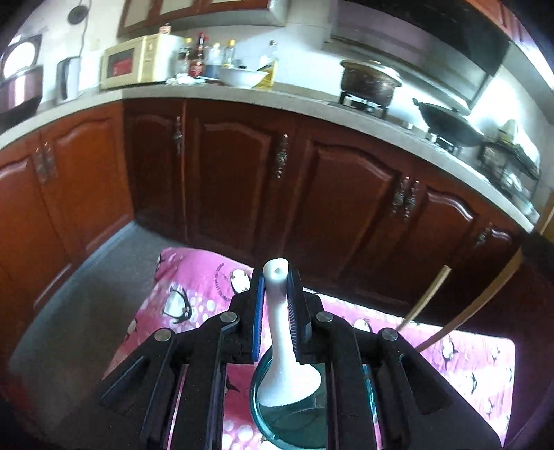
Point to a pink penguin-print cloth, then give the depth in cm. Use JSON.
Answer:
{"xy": [187, 298], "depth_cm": 28.0}

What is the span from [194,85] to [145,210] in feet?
2.339

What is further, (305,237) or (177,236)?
(177,236)

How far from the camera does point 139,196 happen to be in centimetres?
94.1

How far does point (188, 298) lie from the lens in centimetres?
28.0

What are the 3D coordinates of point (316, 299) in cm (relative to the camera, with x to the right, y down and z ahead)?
(1.9, 3.3, 9.1)

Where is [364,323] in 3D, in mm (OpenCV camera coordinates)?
(132, 140, 267)

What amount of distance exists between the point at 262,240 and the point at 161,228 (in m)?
0.574

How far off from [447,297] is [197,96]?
1341 millimetres

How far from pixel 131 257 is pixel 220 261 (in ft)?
2.935

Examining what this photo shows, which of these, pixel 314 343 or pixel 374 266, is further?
pixel 374 266

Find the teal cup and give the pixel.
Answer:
[277, 419]

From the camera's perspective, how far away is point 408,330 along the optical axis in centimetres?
26.0

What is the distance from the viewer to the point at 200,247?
0.994 meters

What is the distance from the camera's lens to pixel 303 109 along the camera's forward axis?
1.726 ft

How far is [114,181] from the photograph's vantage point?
0.804 meters

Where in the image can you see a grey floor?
(80, 312)

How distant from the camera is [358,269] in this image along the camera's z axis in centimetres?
79.9

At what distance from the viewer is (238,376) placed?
0.733 ft

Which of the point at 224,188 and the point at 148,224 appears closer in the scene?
the point at 224,188

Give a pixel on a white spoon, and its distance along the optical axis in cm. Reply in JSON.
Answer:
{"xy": [280, 353], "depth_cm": 11.5}
